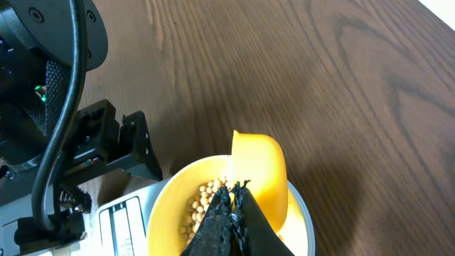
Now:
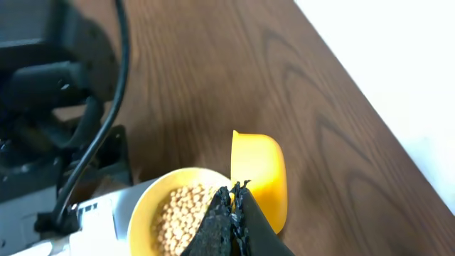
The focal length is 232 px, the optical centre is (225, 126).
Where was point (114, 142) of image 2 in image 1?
[128, 131]
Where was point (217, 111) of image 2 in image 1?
[254, 86]
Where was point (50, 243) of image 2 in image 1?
[49, 253]
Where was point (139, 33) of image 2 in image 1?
[163, 14]
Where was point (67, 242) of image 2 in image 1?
[77, 249]
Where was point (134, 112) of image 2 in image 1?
[162, 98]
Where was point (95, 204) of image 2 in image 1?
[124, 202]
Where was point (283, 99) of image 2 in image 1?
[338, 62]
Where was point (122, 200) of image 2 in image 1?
[151, 195]
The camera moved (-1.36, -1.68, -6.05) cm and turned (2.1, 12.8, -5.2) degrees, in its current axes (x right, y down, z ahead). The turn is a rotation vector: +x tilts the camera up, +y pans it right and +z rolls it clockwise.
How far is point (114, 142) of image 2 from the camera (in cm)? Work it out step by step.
In image 1: (128, 131)
Lens distortion: small
With the camera's turn undone = (128, 131) rotated by (-2.1, -12.8, 5.2) degrees = (59, 128)
Disparity in x = 59 − 114 = -55 px
Pixels from centre = 59 − 225 = -166 px
Depth = (focal length × move right − pixels from centre × move ahead) / disparity = (232 × (-1.36) − (-166) × (-6.05)) / (-55) = (-315.52 − 1004.3) / (-55) = -1319.82 / (-55) = 24.0 cm
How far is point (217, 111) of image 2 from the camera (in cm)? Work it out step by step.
In image 1: (254, 86)
Lens distortion: small
With the camera's turn undone = (254, 86) rotated by (-2.1, -12.8, 5.2) degrees = (205, 95)
Disparity in y = 95 − 111 = -16 px
Pixels from centre = 95 − 126 = -31 px
Depth = (focal length × move down − pixels from centre × move ahead) / disparity = (232 × (-1.68) − (-31) × (-6.05)) / (-16) = (-389.76 − 187.55) / (-16) = -577.31 / (-16) = 36.1 cm
